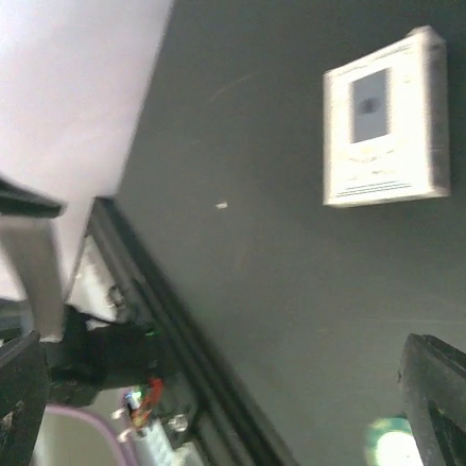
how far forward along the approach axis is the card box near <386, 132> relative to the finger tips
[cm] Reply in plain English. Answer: Along the tool axis, the card box near <386, 132> sits beyond the tool tip by 15.8 cm.
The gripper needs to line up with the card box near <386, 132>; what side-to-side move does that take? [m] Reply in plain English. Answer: The arm's lateral step to align the jaws with the card box near <386, 132> is 0.092 m right.
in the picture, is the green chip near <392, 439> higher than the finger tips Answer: Nope.
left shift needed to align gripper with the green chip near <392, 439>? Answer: Nope.
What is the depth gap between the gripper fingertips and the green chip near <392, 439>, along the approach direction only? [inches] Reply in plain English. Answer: Looking down the gripper's axis, the fingertips are behind the green chip near <392, 439> by 2.3 in.
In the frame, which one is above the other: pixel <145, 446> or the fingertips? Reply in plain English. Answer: In the frame, the fingertips are above pixel <145, 446>.
